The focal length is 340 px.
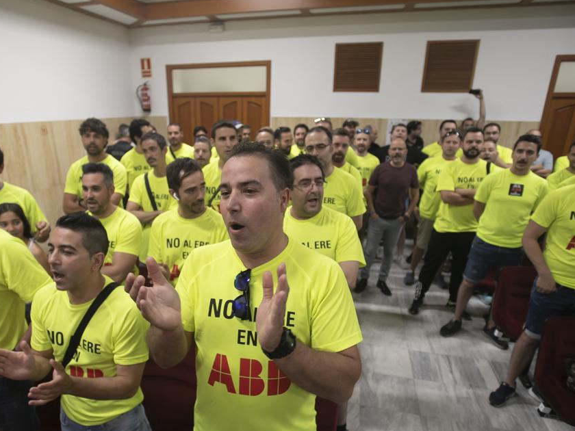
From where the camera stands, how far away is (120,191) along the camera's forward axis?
3.52 m

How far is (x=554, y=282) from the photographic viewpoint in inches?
108

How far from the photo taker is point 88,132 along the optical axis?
3.40 metres

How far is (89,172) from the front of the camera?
7.39 feet

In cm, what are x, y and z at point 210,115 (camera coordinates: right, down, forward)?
(-189, -239, 785)

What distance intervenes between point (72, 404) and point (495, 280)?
387 cm

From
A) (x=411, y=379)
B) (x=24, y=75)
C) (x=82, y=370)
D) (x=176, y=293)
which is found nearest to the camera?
(x=176, y=293)

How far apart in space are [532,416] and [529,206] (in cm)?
173

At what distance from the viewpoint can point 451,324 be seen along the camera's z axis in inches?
148

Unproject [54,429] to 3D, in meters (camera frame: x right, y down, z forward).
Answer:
(-1.47, 1.35, 1.97)

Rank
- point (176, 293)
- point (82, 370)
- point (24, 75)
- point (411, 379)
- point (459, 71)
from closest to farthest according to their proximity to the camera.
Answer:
point (176, 293)
point (82, 370)
point (411, 379)
point (24, 75)
point (459, 71)

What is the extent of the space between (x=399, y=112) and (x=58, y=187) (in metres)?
6.79

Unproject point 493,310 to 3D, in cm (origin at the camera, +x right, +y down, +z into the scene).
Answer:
(179, 84, 329)

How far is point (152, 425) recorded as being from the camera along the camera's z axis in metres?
1.86

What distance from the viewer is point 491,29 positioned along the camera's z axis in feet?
21.7

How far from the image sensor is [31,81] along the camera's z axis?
194 inches

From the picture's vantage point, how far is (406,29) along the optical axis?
677cm

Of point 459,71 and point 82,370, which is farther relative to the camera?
point 459,71

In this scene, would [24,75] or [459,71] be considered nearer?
[24,75]

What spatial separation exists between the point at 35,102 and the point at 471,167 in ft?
21.0

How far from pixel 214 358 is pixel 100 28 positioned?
25.6ft

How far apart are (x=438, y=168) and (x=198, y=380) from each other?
425 cm

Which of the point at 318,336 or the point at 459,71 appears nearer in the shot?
the point at 318,336
